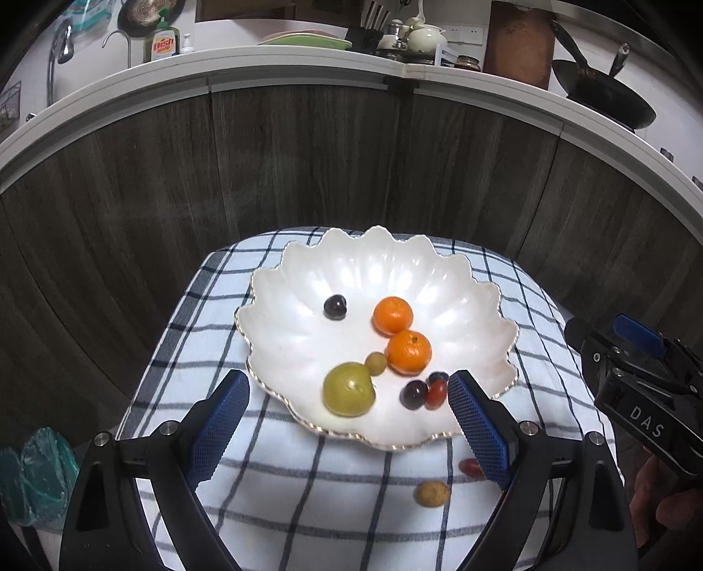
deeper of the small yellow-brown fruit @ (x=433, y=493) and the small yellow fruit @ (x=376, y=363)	small yellow fruit
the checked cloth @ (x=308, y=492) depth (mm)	183
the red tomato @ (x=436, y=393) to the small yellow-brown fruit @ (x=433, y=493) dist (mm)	94
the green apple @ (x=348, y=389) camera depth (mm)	212
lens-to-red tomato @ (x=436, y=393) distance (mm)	232
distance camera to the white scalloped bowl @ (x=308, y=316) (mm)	316
